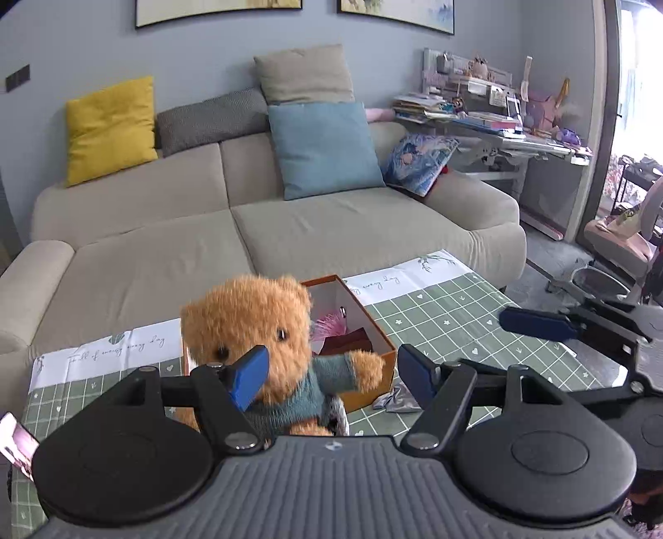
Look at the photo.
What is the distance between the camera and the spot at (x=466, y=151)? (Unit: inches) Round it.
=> 55 inches from the camera.
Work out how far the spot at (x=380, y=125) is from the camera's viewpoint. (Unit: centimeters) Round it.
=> Roughly 139 centimeters.
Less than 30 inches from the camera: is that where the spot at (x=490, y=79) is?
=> No.
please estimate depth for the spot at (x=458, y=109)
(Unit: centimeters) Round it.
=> 143 centimeters from the camera.
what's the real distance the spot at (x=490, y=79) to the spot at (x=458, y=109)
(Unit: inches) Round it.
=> Somewhere around 14 inches.
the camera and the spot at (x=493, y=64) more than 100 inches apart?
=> No.
